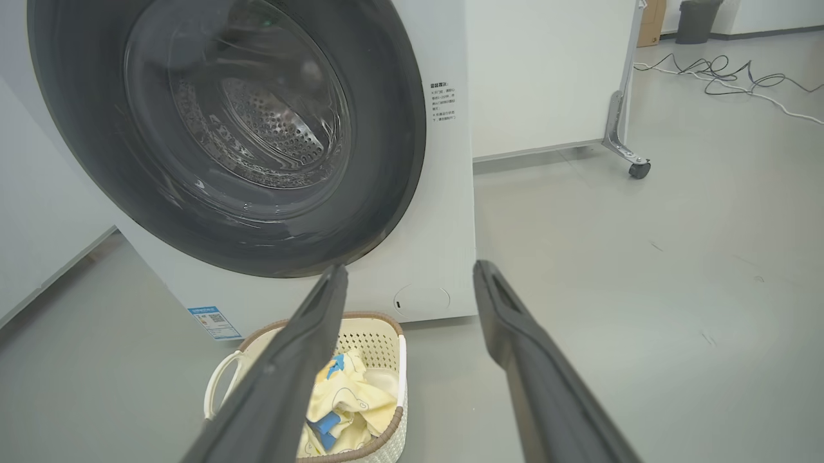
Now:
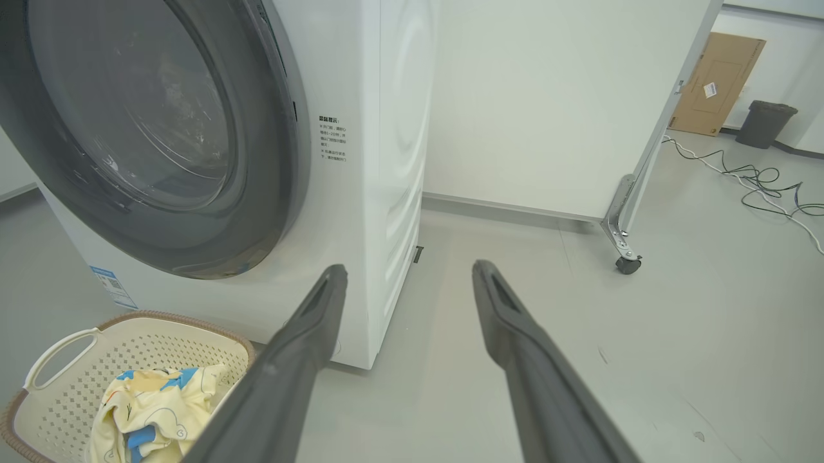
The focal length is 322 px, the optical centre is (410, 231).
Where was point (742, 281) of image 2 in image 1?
[734, 156]
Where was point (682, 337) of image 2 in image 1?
[708, 211]
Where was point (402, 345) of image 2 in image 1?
hidden
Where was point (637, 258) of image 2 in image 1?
[647, 161]
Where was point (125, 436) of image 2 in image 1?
[315, 425]
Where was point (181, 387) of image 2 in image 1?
[343, 370]
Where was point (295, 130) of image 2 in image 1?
[420, 98]
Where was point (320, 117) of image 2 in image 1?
[432, 84]
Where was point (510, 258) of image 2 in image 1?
[539, 195]
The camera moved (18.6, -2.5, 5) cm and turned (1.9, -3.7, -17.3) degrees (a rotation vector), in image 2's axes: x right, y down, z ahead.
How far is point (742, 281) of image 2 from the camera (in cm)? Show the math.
Match in image 1: (734, 156)
Lens distortion: too large to triangulate
Depth ≈ 88.1 cm
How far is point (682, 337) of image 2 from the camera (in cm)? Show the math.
Match in image 1: (708, 211)
Lens distortion: too large to triangulate
Depth ≈ 70.4 cm
